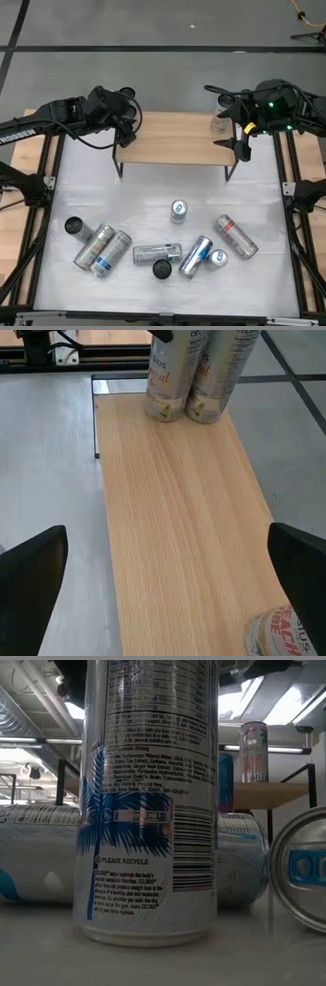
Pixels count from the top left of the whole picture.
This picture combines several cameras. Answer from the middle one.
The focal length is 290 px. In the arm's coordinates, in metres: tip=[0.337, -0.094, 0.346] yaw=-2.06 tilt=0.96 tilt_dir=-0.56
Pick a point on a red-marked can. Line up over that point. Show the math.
Red-marked can: pixel (285, 633)
Spot straight below the gripper: (129, 630)
Error right in the picture ≈ 0.110 m
Error up in the picture ≈ -0.013 m
Picture right, in the arm's axes = (cos(yaw), sin(yaw)) = (cos(-2.06), sin(-2.06)) = (-0.470, -0.883)
Picture up, in the arm's axes = (-sin(yaw), cos(yaw)) = (0.883, -0.470)
Move = error right × picture right + error up × picture up = 0.110 × (-0.470, -0.883) + (-0.013) × (0.883, -0.470) = (-0.063, -0.091) m
New position = tip + move = (0.337, -0.094) + (-0.063, -0.091) = (0.274, -0.185) m
Distance to move = √((-0.063)² + (-0.091)²) = 0.111 m
Lined up to begin with (within 0.02 m)? 0.111 ≥ 0.02, so no
